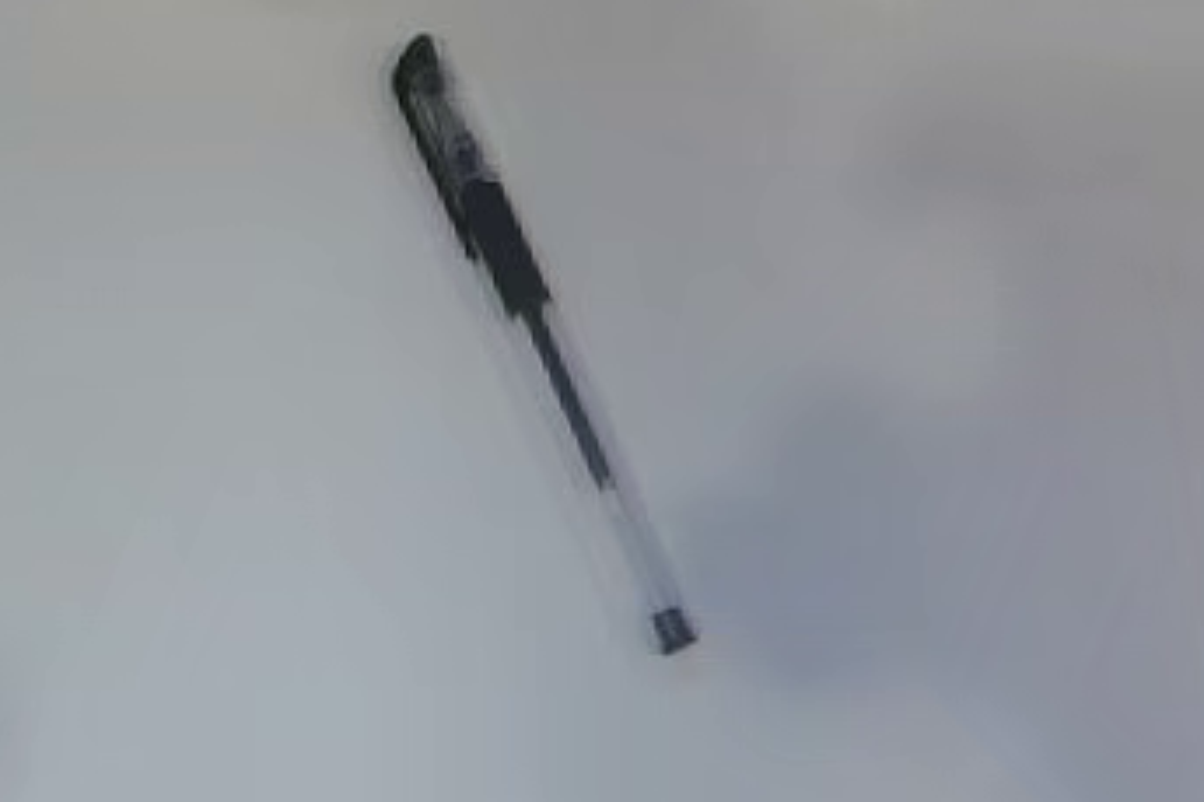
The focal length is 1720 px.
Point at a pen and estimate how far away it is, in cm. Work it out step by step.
Location: (474, 197)
Endpoints: (406, 45), (676, 650)
Size in pixels = √((676 − 406)² + (650 − 45)²) = 663 px
Real size ≈ 15.0 cm
Distance from the camera = focal length × real size ÷ size in pixels = 1720 × 15.0 ÷ 663 = 38.9 cm
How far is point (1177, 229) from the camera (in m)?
0.414
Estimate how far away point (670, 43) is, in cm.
40.5
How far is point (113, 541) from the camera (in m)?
0.360
